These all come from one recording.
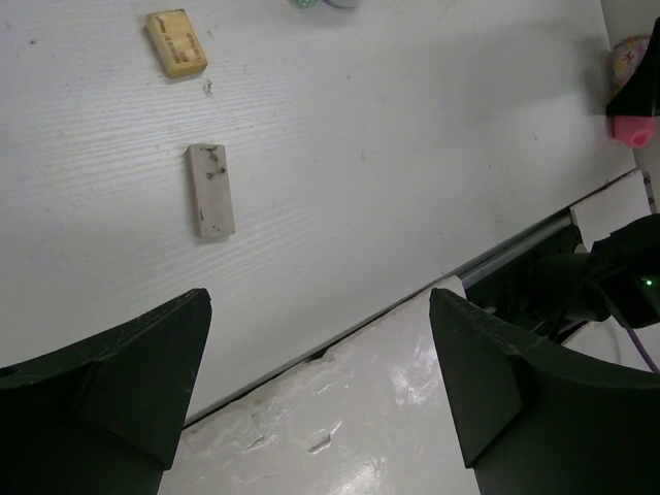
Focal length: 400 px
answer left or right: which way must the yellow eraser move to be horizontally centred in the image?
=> right
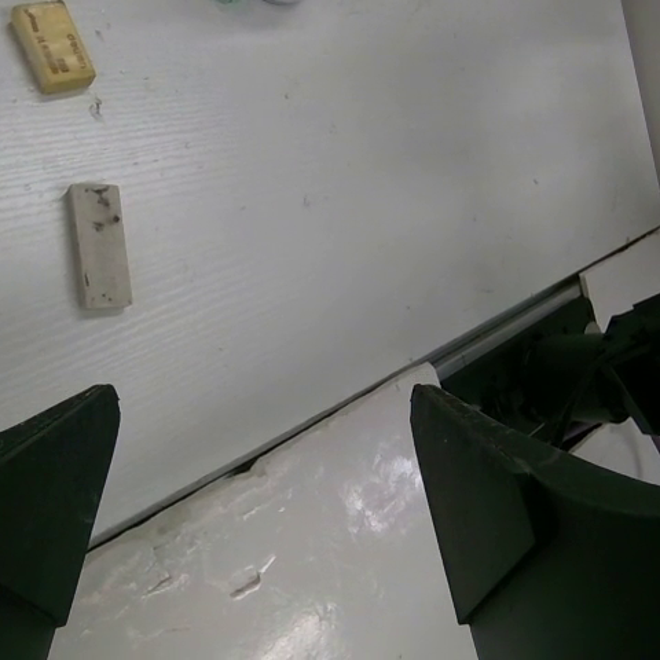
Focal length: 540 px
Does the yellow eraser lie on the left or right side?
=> left
